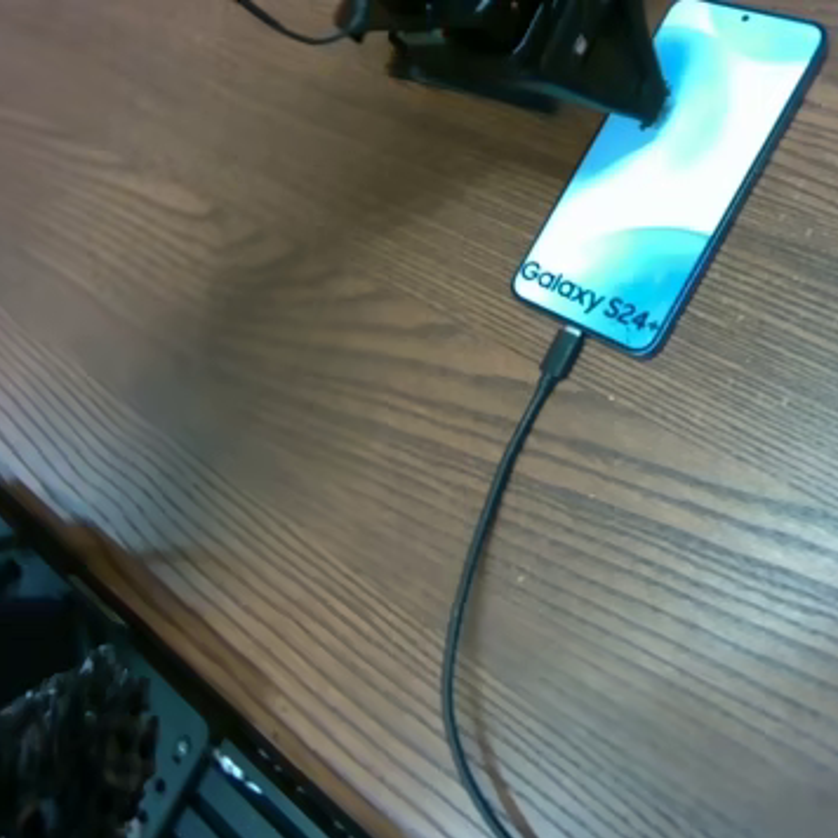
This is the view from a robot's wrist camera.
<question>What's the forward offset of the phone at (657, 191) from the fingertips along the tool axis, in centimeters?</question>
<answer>26.3 cm</answer>
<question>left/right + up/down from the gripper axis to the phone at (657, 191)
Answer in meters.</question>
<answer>right: 0.051 m / up: 0.025 m</answer>
